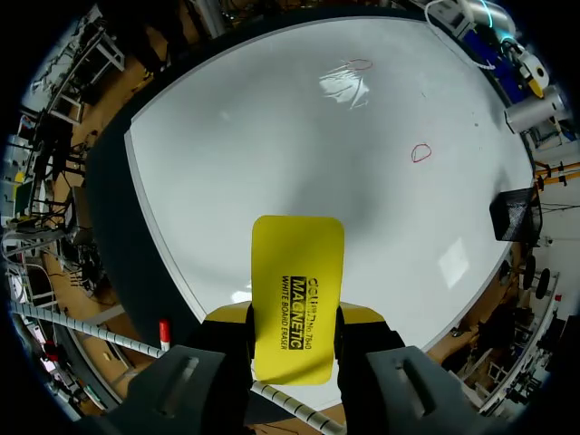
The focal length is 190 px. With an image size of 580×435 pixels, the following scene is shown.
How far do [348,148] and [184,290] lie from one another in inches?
10.36

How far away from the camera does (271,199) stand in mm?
202

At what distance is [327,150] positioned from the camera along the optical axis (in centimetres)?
20.2

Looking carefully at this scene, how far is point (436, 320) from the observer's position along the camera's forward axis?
196 millimetres

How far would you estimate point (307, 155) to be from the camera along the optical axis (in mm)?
202

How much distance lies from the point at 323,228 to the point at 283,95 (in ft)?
0.658

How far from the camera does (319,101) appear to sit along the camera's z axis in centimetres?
20.4

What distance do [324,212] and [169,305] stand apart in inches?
9.45

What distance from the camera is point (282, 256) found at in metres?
0.089

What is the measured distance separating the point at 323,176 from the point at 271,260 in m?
0.138

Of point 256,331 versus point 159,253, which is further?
point 159,253

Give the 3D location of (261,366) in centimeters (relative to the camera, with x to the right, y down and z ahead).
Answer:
(-1.9, 8.1, 8.3)

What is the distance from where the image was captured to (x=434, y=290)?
0.197 metres

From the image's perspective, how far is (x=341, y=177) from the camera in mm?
201

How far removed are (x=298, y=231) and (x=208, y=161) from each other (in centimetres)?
17.1

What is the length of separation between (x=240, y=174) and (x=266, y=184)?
0.033 m

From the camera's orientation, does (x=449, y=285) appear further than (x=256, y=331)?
Yes

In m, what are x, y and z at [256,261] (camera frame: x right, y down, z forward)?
(-0.019, 0.019, 0.089)

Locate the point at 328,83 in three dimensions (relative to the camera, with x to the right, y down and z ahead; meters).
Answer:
(0.045, -0.184, 0.204)

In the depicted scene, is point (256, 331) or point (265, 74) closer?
point (256, 331)

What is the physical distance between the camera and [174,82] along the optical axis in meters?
0.209
